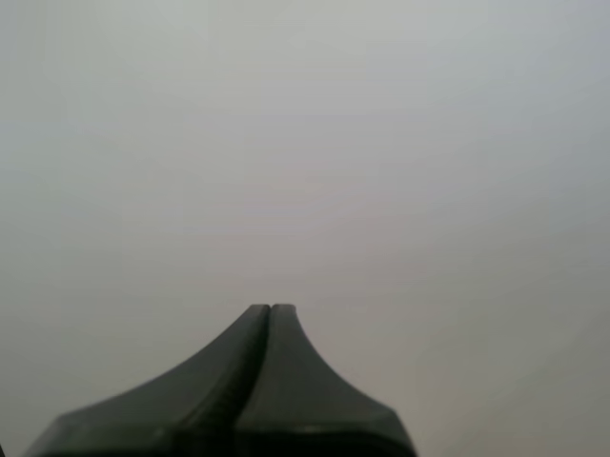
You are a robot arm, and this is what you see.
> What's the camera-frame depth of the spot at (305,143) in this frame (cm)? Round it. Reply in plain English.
Its depth is about 39 cm.
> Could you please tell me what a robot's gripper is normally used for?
Grasping and holding objects.
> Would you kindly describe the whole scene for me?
Most of the view is a plain, blurry, pale grey surface, slightly warmer in tone towards the bottom. A dark grey shape that narrows to a blunt tip, probably the gripper, rises from the bottom edge. No other distinct objects can be made out.
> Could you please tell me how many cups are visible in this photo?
There are none.
